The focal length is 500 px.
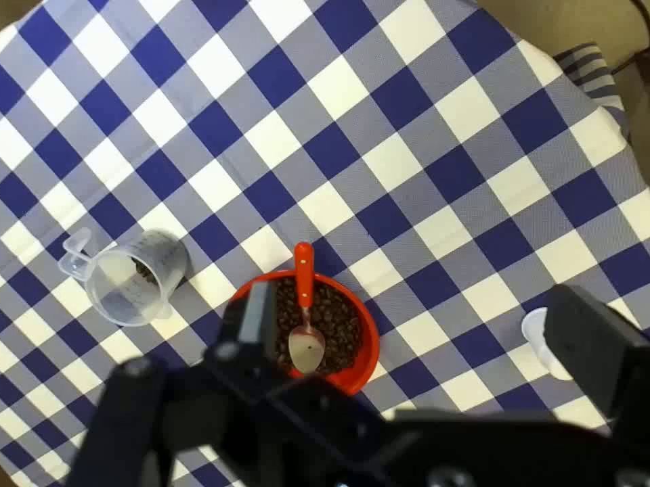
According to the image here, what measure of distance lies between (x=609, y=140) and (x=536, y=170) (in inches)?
2.45

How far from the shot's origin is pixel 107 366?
0.628m

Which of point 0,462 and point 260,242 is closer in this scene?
point 260,242

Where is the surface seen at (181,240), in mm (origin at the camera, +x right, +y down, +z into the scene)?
(-157, -3, 541)

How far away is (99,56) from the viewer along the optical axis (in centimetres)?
47.6

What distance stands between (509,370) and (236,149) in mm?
369

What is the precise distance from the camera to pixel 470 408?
1.849 ft

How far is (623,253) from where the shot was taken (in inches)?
18.54

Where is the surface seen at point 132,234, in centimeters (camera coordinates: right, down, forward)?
(-21.5, -1.0, 54.9)

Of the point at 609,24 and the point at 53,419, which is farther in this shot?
the point at 609,24

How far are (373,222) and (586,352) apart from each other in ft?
1.199

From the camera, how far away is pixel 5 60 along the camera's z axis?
1.608 feet

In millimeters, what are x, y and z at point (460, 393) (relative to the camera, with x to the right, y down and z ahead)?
(151, 168, 557)

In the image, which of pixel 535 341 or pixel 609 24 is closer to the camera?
pixel 535 341

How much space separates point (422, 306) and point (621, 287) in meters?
0.189

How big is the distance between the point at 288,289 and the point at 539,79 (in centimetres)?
30.7

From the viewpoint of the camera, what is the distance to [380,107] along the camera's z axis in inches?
17.94

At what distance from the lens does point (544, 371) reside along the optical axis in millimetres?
532

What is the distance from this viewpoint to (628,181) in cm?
44.7

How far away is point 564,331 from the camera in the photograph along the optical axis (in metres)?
0.149

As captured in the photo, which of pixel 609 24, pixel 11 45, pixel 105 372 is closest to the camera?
pixel 11 45

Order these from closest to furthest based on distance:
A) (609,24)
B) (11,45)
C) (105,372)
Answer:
(11,45)
(105,372)
(609,24)

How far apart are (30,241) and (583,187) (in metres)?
0.589
